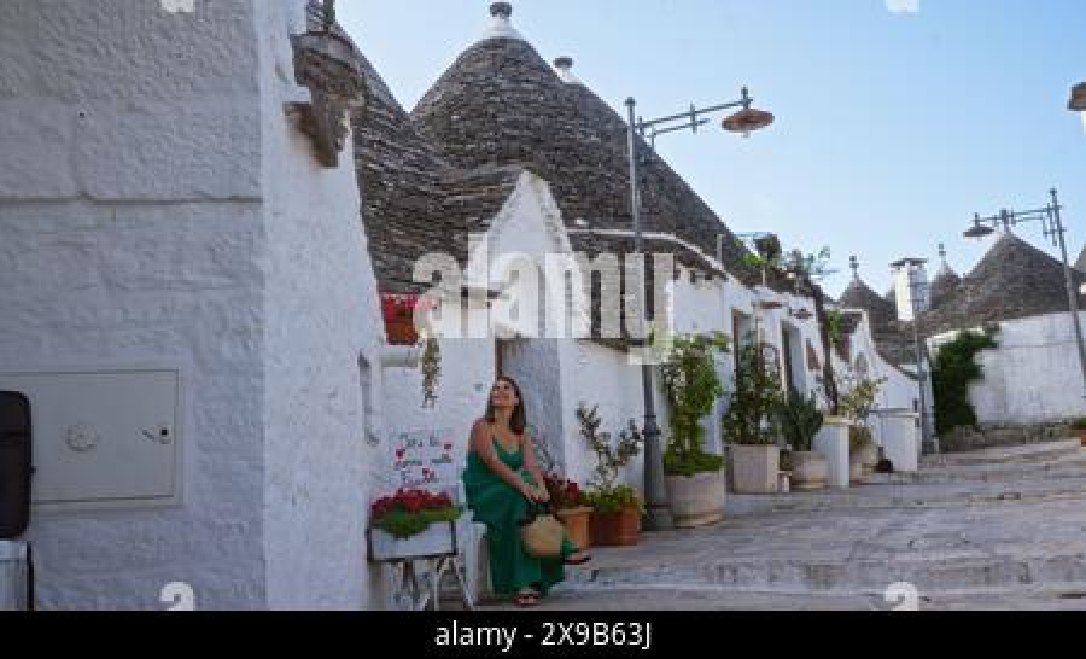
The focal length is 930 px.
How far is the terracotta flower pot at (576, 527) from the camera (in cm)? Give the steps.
Edge pixels: (583, 505), (583, 550)
Physical size ≈ 32.8 cm
Size in pixels = 550 − 505 = 45 px
Distance = focal length × physical size / size in pixels = 930 × 32.8 / 45 = 677.9 cm
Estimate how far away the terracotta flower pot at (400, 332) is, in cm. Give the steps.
Edge pixels: (385, 333), (417, 333)
Physical size ≈ 17.9 cm
Size in pixels = 417 − 385 = 32 px
Distance = focal length × physical size / size in pixels = 930 × 17.9 / 32 = 520.2 cm
